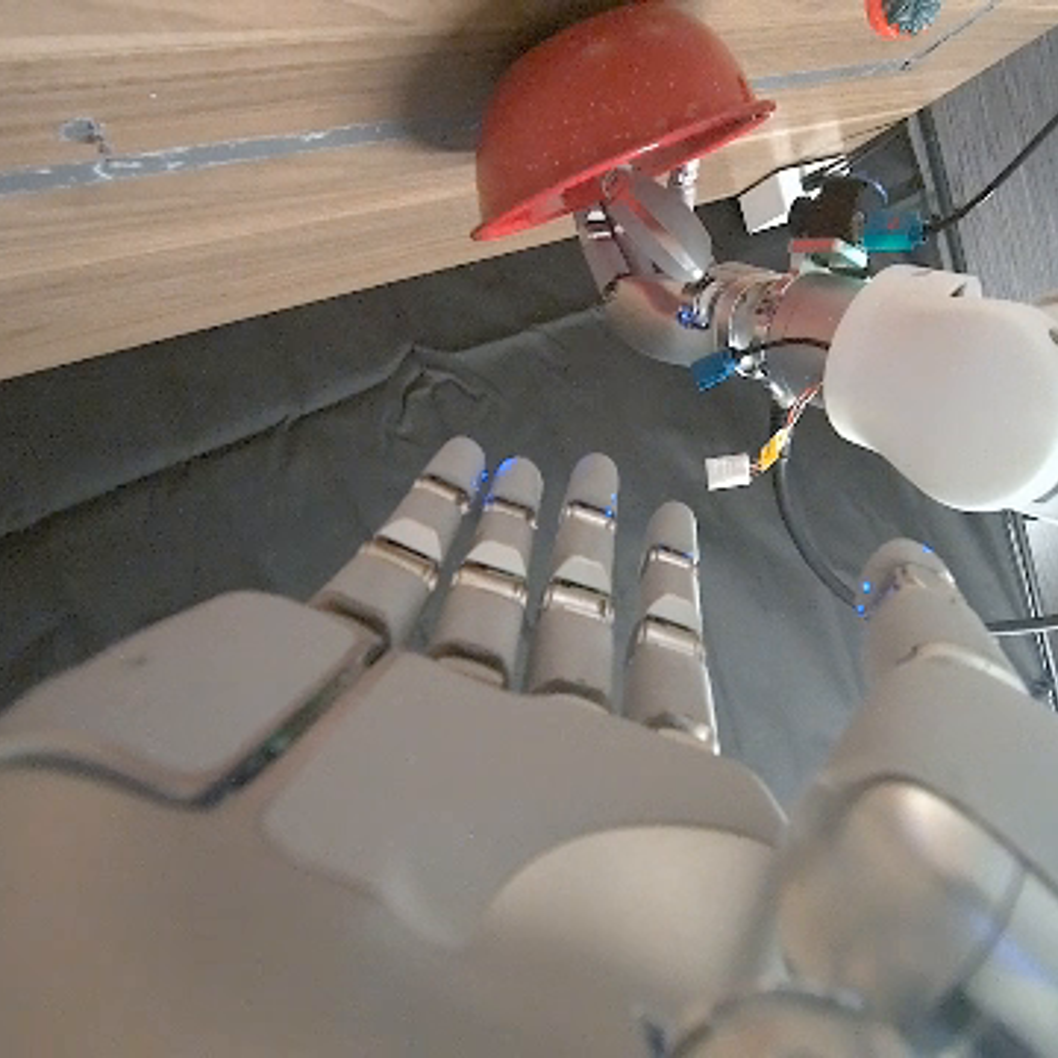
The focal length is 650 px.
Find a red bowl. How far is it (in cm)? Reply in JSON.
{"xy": [627, 92], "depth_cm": 27.5}
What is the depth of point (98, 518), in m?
0.476
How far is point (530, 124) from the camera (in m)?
0.287
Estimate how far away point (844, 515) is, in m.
0.876
